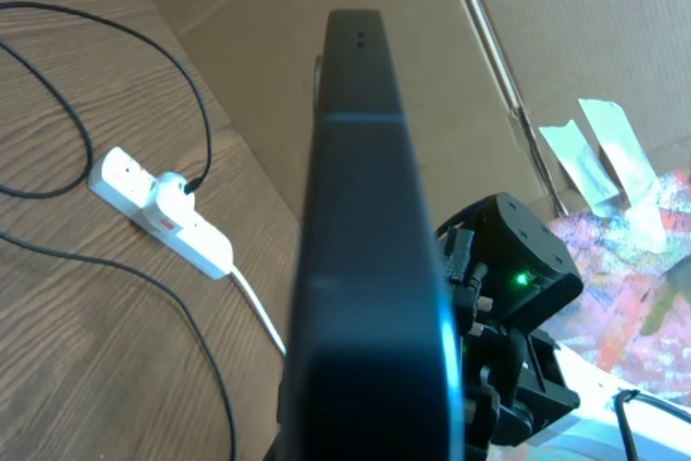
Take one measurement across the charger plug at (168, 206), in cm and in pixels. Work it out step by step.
Real size: about 19.5 cm
Opposite edges: (102, 158), (232, 253)
Size in pixels = sqrt((232 - 102)^2 + (253 - 158)^2) = 161 px
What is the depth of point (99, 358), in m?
0.442
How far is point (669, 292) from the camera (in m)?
0.918
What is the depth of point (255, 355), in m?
0.654
